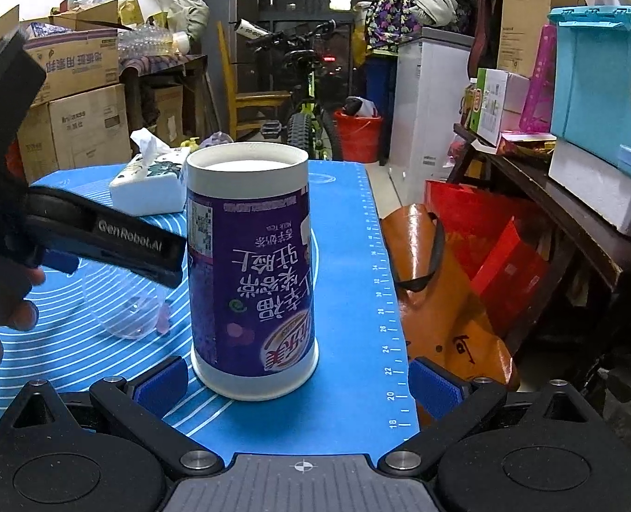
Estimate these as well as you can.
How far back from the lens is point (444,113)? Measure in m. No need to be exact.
The camera is 1.19 m from point (444,113).
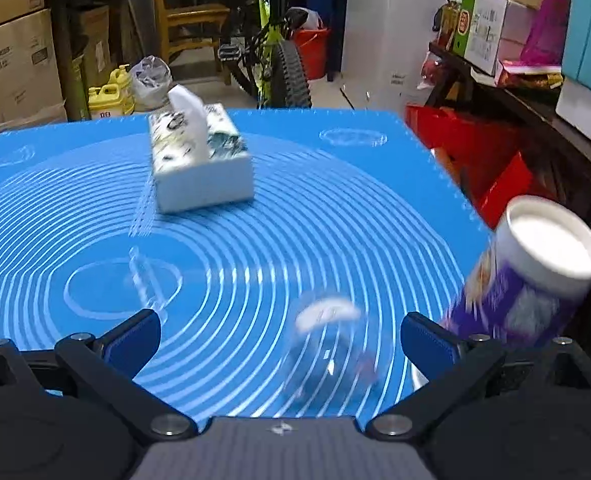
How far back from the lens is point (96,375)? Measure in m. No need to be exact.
The camera is 0.07 m from point (96,375).
